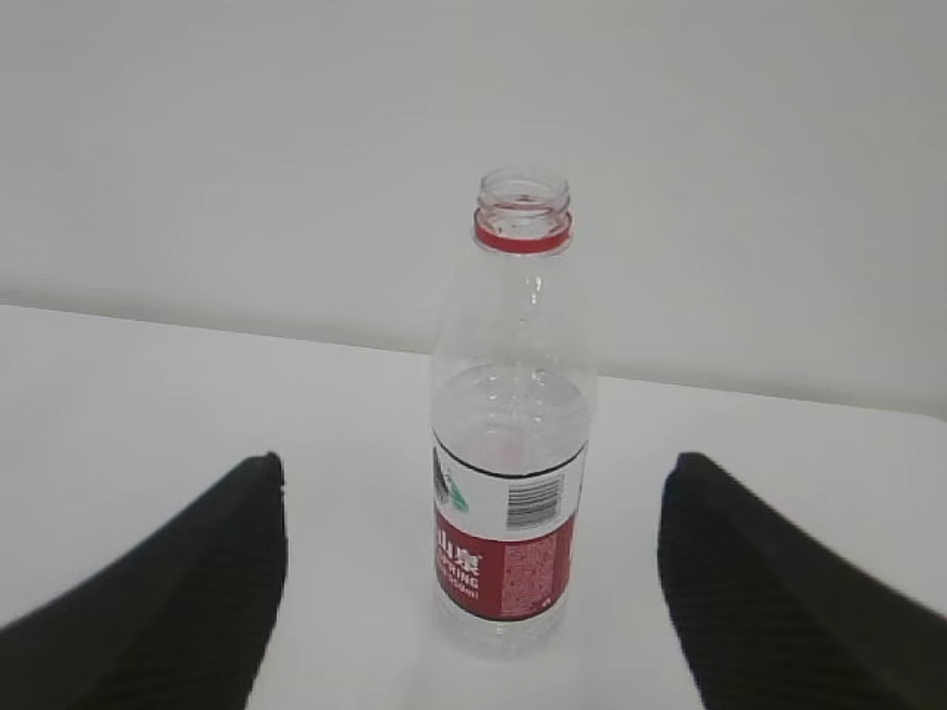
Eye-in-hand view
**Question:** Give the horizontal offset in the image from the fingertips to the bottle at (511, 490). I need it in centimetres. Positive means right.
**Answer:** +1.7

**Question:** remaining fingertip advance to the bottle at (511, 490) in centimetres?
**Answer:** 11.9

